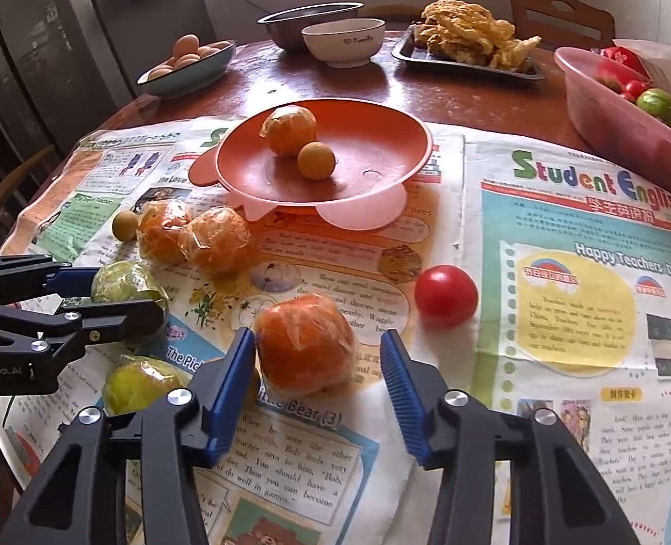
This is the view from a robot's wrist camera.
Question: Please estimate how far pixel <243, 343> lies from the red tomato at <446, 297>. In cm, please. A rough figure will do.
Answer: 8

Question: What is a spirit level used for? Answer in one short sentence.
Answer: It is used to check whether a surface is perfectly horizontal or vertical.

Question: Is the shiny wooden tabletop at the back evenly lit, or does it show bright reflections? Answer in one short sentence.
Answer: It shows bright reflections where light glares off its surface.

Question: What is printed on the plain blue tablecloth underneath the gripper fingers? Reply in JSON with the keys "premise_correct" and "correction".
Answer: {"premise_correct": false, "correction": "There is no plain blue tablecloth under the gripper fingers; the table there is covered with printed newspaper."}

Question: Looking at this photo, what's the depth of pixel <244, 47>, in cm? A rough figure will do.
Answer: 58

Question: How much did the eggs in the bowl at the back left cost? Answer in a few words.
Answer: Can't tell from the photo.

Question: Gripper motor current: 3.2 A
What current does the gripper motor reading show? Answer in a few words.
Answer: 3.2 A

Question: What distance is the red tomato at <446, 297> from the camera at, in cm? A rough figure will do.
Answer: 13

Question: Estimate depth: the newspaper at <579, 280>. In cm, please. A rough figure will do.
Answer: 14

